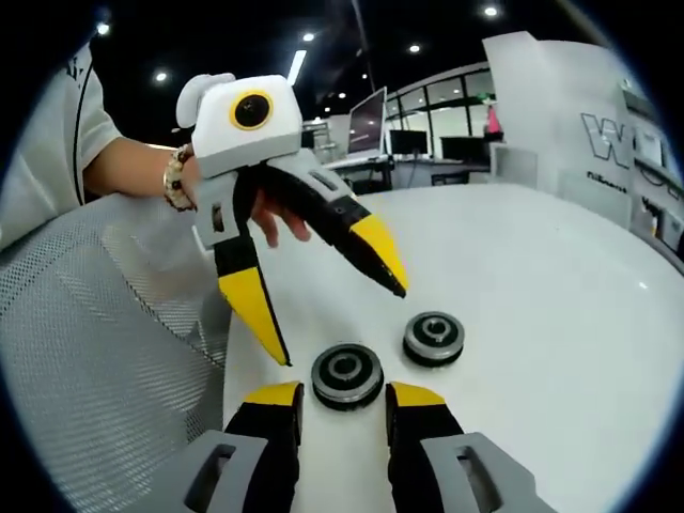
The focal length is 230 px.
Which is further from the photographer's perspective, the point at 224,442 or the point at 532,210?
the point at 532,210

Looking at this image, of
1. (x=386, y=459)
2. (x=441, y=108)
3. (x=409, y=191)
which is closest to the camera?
(x=386, y=459)

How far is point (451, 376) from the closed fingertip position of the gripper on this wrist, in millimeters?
67

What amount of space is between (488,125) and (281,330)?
271.5 cm

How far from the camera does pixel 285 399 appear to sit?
3.51 inches

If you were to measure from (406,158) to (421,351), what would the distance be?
289.9 cm

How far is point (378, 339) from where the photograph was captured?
0.17 metres

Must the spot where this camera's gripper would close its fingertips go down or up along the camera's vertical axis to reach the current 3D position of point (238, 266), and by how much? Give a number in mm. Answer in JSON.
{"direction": "up", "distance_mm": 65}

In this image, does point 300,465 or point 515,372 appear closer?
point 300,465

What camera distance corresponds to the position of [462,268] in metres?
0.24

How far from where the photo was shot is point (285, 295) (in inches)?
9.27

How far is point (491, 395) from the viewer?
10.5 cm

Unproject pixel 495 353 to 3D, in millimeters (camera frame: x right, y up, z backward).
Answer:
(111, -59, -132)

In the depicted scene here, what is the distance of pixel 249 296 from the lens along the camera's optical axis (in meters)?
0.11

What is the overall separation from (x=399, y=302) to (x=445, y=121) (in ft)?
14.05

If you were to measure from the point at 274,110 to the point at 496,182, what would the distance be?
1952mm

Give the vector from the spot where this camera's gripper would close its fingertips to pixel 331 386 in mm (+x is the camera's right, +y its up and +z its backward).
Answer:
(-11, -1, 10)

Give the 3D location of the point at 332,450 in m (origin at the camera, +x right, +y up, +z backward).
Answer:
(-0.006, -0.096, -0.095)

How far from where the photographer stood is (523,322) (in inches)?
5.86

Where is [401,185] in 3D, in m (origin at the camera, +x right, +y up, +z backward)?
(0.630, 0.981, -2.319)

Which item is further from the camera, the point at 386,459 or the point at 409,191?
the point at 409,191

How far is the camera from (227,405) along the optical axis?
12.2 cm

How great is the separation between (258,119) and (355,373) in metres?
0.16

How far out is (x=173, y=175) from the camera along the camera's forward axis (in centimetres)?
15.2

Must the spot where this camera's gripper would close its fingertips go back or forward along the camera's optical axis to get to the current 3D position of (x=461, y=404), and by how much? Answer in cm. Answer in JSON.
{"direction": "back", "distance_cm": 1.9}

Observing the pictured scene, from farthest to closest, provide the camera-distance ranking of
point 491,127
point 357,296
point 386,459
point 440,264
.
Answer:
point 491,127 → point 440,264 → point 357,296 → point 386,459

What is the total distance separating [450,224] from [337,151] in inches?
190.91
